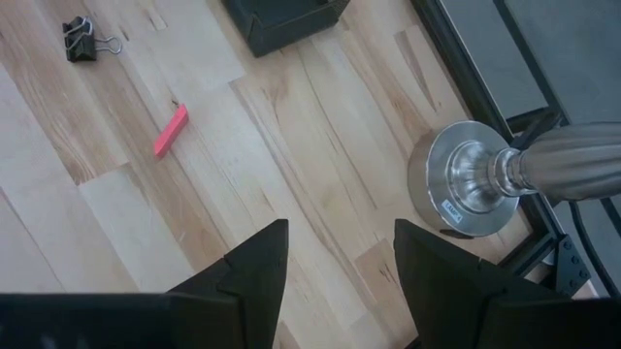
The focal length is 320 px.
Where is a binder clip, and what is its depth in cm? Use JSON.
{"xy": [81, 42], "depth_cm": 26.0}
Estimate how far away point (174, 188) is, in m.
0.278
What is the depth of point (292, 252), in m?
0.302
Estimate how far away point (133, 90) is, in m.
0.278
